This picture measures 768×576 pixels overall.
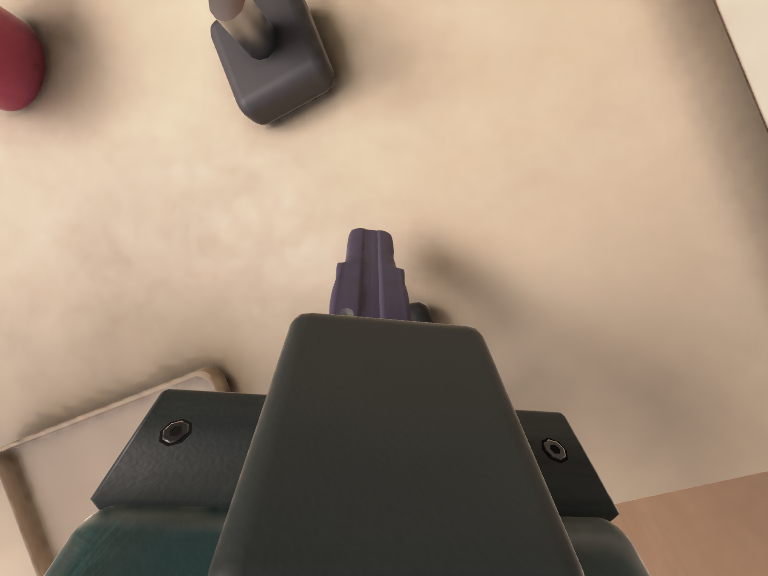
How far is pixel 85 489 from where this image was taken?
0.255 meters

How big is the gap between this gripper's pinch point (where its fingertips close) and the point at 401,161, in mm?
64

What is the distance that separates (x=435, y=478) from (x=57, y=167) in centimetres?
35.1

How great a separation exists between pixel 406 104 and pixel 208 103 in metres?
0.136

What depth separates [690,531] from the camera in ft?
1.411

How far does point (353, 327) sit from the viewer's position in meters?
0.048

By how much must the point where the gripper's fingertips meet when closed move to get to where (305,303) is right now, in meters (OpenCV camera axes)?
(-0.045, 0.033, 0.047)

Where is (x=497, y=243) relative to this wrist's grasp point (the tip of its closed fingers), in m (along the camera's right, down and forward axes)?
(0.074, -0.003, 0.021)

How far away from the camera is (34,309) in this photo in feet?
0.848

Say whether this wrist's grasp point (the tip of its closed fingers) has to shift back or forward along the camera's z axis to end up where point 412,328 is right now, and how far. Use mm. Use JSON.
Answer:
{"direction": "back", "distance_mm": 117}

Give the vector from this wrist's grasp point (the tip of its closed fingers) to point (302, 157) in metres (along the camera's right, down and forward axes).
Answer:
(-0.045, -0.062, 0.041)

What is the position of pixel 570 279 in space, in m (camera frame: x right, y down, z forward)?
(0.106, -0.005, 0.182)

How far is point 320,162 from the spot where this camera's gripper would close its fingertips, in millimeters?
77

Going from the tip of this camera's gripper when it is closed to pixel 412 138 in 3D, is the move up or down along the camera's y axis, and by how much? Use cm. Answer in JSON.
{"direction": "up", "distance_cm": 6.8}

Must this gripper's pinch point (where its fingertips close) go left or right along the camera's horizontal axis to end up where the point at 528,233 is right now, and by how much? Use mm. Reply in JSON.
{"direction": "right", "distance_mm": 91}

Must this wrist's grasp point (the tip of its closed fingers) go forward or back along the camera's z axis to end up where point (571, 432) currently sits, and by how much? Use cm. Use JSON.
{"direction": "back", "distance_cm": 10.3}

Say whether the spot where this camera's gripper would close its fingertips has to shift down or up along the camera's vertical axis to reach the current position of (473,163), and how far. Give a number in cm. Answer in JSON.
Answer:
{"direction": "up", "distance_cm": 5.0}

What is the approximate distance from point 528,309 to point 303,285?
141 millimetres

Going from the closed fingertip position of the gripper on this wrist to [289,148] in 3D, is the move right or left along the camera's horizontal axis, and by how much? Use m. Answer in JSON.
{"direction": "left", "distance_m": 0.054}

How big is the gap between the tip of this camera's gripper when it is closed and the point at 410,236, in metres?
0.040
